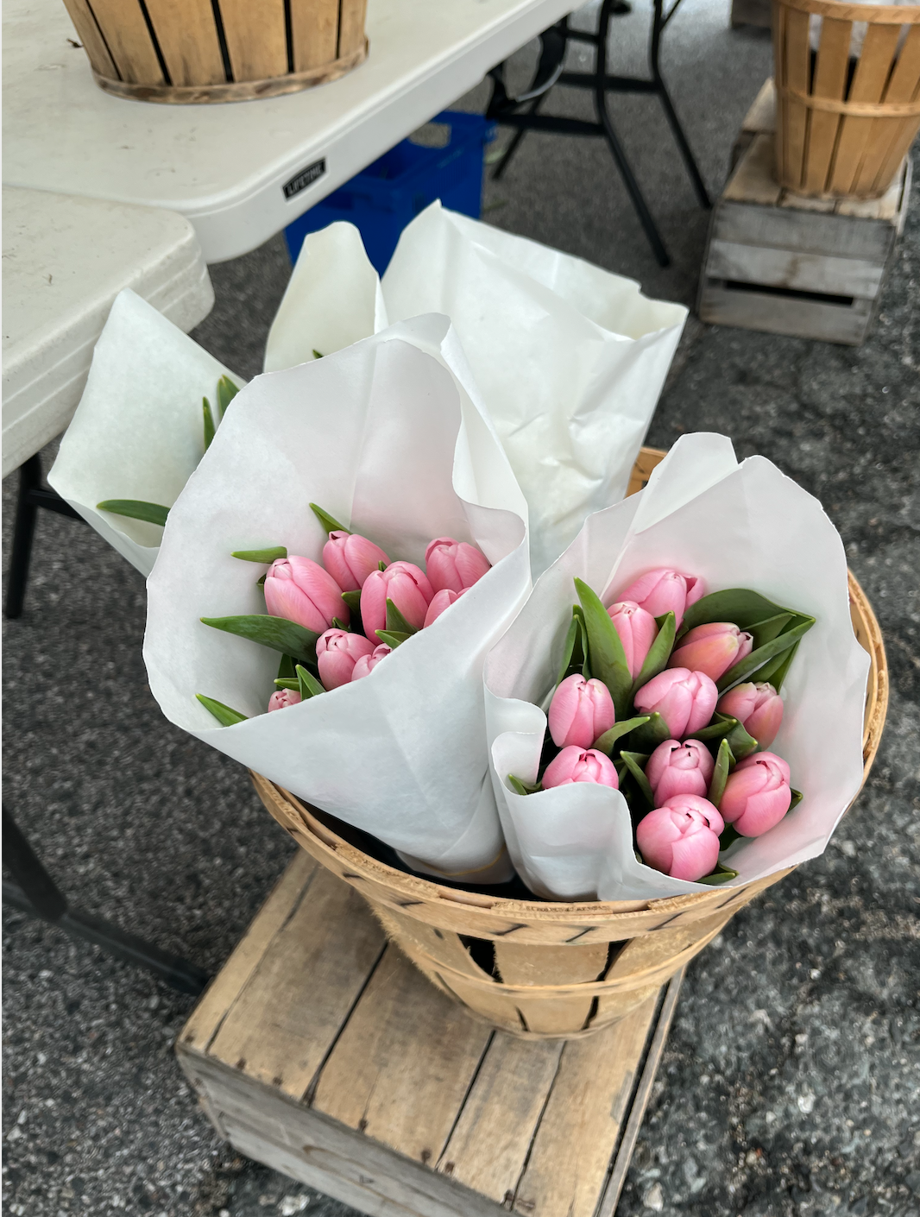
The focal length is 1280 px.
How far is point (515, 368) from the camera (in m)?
0.901
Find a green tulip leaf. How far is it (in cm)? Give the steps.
Pixel: (605, 650)
Edge pixels: (581, 579), (626, 717)
Span in the image = sqrt((626 - 581)^2 + (717 - 579)^2) = 145 px
Real span: about 8.7 cm
Depth = focal length * real span / span in the image = 1280 * 8.7 / 145 = 76.8 cm
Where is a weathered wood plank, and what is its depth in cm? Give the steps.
Pixel: (280, 987)
Edge pixels: (253, 1077), (353, 892)
Span in the image = sqrt((353 - 253)^2 + (1077 - 892)^2) = 210 px
Real span: about 18.0 cm
Depth = focal length * real span / span in the image = 1280 * 18.0 / 210 = 109.7 cm
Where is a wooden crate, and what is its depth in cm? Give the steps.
Pixel: (797, 253)
Edge pixels: (707, 251), (892, 255)
Span in the image = sqrt((892 - 707)^2 + (255 - 251)^2) = 185 px
Real span: about 33.0 cm
Depth = focal length * real span / span in the image = 1280 * 33.0 / 185 = 228.3 cm
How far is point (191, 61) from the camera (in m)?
1.084
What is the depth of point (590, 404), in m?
0.902
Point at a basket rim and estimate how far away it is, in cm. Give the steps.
Pixel: (567, 911)
Edge pixels: (343, 876), (879, 740)
Span in the image = sqrt((879 - 343)^2 + (876 - 740)^2) = 553 px
Real span: about 32.4 cm
Depth = focal length * real span / span in the image = 1280 * 32.4 / 553 = 75.0 cm
